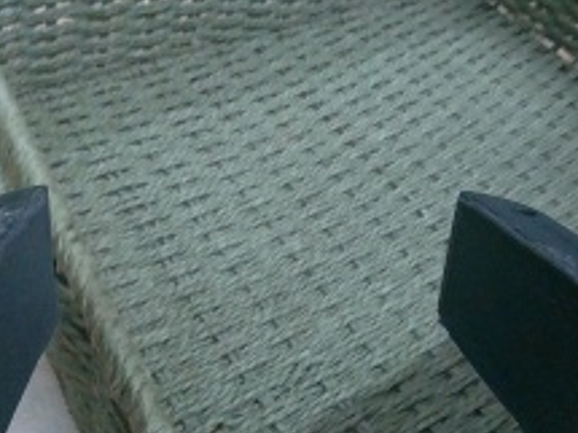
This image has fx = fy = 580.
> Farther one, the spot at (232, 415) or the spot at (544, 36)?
the spot at (544, 36)
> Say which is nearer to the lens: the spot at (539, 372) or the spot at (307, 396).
The closer one is the spot at (539, 372).
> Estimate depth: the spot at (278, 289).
The camera is 25.1 centimetres from the spot at (278, 289).
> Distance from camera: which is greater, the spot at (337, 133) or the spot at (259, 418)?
Probably the spot at (337, 133).
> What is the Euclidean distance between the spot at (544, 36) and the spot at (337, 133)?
Roughly 19.1 centimetres.
